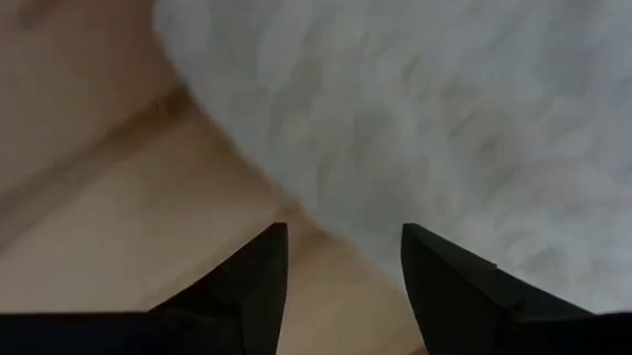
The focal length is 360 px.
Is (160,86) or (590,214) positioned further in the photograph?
(590,214)

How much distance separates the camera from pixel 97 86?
0.374 ft

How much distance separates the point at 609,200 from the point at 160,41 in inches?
7.44

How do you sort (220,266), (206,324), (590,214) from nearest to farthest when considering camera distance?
1. (206,324)
2. (220,266)
3. (590,214)

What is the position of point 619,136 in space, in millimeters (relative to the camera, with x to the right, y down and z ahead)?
(125, -17, 144)

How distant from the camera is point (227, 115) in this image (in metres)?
0.12

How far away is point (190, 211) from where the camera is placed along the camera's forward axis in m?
0.13

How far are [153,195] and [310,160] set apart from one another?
2.24 inches

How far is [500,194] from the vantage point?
14.5 centimetres

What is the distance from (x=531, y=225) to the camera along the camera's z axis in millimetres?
151

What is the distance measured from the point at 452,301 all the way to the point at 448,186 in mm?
74

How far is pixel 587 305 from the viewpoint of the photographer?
0.17 meters

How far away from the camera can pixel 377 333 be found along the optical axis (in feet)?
0.52

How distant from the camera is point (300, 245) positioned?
0.459 feet

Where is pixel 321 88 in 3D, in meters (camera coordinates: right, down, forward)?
(0.002, -0.031, 0.123)

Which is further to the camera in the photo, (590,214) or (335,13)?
(590,214)

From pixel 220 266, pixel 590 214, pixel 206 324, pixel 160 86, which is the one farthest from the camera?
pixel 590 214

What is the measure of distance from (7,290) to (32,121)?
6.5cm

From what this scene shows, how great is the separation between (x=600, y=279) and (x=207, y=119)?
0.19m

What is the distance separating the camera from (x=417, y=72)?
0.13 meters

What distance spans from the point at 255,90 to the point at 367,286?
0.09 metres

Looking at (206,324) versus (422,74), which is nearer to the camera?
(206,324)

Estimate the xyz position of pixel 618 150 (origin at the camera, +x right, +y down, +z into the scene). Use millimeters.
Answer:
(126, -11, 146)
